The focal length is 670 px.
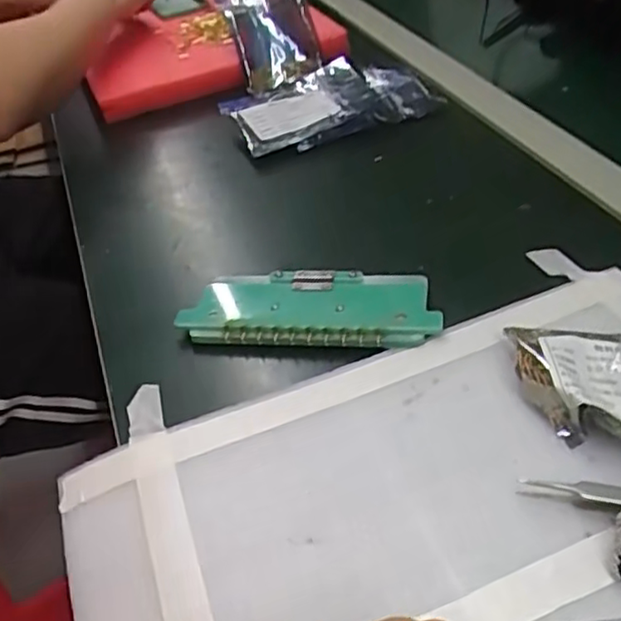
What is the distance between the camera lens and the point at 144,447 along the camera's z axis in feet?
1.11

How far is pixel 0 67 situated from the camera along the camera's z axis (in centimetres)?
63.5

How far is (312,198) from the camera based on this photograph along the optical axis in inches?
20.31

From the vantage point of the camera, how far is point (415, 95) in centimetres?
59.8

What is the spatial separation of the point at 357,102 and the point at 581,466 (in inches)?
15.59

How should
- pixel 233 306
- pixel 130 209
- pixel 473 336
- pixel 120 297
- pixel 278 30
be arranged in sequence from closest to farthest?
pixel 473 336
pixel 233 306
pixel 120 297
pixel 130 209
pixel 278 30

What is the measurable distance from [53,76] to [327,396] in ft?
1.71

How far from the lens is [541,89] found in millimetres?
1150

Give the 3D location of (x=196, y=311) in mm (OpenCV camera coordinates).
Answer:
(-70, 1, 410)

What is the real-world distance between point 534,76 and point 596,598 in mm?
1081

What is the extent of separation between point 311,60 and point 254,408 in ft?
1.43

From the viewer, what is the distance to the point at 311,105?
23.52 inches

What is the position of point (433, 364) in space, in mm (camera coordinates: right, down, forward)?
(67, 29, 363)

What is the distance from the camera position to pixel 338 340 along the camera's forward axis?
0.38 metres

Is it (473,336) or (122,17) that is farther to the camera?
(122,17)

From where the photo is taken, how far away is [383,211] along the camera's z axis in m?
0.52

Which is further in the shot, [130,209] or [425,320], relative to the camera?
[130,209]

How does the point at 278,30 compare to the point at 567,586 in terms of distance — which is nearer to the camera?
the point at 567,586

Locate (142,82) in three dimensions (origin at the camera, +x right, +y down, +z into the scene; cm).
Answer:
(-16.7, -22.6, 65.9)

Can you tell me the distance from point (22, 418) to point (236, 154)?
355 mm

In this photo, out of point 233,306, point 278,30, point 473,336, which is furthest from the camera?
point 278,30

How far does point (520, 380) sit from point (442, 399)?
40mm

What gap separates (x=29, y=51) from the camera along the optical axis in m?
0.64
